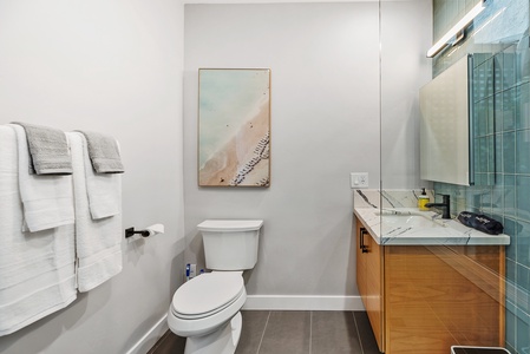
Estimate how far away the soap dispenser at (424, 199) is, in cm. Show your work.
Endpoints: (423, 187), (423, 210)
Actual size ≈ 14.4 cm
Apparent size = 210 - 187 = 23 px
Focal length ≈ 280 px
Depth = focal length · actual size / apparent size = 280 · 14.4 / 23 = 175.3 cm
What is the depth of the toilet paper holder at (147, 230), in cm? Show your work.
Endpoints: (125, 233), (164, 228)
Actual size ≈ 22.8 cm
Apparent size = √((164 - 125)² + (233 - 228)²) = 39 px
Depth = focal length · actual size / apparent size = 280 · 22.8 / 39 = 163.7 cm
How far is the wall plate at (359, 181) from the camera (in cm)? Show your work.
Endpoints: (350, 180), (368, 180)
Actual size ≈ 14.4 cm
Apparent size = 368 - 350 = 18 px
Depth = focal length · actual size / apparent size = 280 · 14.4 / 18 = 224.0 cm
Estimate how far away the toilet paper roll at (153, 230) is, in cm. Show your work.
Endpoints: (146, 229), (164, 225)
Actual size ≈ 10.8 cm
Apparent size = √((164 - 146)² + (229 - 225)²) = 18 px
Depth = focal length · actual size / apparent size = 280 · 10.8 / 18 = 168.0 cm
